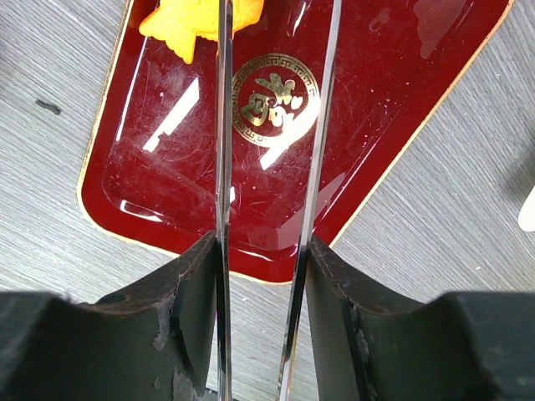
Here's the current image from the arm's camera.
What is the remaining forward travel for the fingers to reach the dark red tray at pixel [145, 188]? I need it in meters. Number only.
0.063
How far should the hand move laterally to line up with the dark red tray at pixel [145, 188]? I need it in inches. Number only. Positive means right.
-3.1
